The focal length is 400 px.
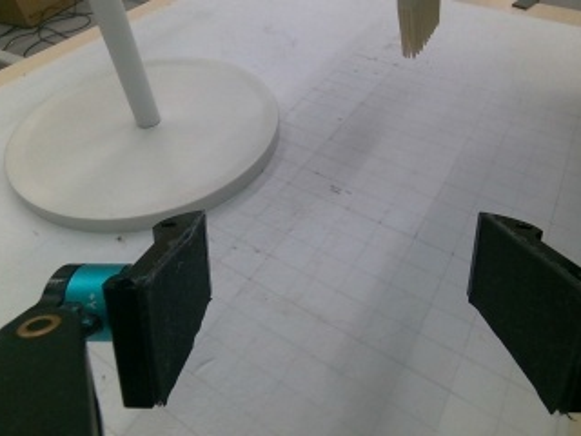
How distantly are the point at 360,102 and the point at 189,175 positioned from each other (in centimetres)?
16.5

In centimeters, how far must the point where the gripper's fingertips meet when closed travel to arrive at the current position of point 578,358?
6.2

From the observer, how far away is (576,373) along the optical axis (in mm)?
67

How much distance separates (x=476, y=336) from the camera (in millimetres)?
202

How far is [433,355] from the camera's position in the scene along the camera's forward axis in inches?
7.74

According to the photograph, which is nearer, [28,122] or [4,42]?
[28,122]

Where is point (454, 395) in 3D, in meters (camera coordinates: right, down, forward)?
(0.078, 0.084, 0.184)

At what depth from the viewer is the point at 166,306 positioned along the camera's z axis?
0.08 m

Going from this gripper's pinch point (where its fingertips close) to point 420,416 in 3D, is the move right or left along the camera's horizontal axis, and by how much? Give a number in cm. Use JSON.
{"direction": "right", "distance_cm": 4.7}

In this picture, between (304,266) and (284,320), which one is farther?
(304,266)

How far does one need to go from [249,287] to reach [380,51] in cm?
30.2

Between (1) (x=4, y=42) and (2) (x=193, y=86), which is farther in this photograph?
(1) (x=4, y=42)

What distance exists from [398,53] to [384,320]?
0.30 metres

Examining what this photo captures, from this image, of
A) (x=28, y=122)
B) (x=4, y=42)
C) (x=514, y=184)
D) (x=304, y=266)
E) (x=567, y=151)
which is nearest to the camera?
(x=304, y=266)

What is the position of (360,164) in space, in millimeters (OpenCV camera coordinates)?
(52, -40, 292)

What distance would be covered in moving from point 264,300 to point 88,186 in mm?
149

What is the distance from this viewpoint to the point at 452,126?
319mm

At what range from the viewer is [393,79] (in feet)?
1.21

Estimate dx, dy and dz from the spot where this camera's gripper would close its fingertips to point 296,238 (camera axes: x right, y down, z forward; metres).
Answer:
(-0.009, 0.006, 0.135)

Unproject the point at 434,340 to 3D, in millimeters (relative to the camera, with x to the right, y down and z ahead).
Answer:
(75, 63, 202)

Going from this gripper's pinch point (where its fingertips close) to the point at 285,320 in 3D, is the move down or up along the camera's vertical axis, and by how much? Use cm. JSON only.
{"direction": "down", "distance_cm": 4.8}

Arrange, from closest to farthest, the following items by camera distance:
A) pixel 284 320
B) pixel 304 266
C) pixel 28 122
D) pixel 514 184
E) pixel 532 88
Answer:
pixel 284 320 < pixel 304 266 < pixel 514 184 < pixel 28 122 < pixel 532 88

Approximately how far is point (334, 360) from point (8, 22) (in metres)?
2.40

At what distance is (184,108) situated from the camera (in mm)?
328

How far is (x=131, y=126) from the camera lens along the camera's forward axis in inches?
12.32

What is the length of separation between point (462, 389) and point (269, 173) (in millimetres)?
182

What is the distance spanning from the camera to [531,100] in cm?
34.0
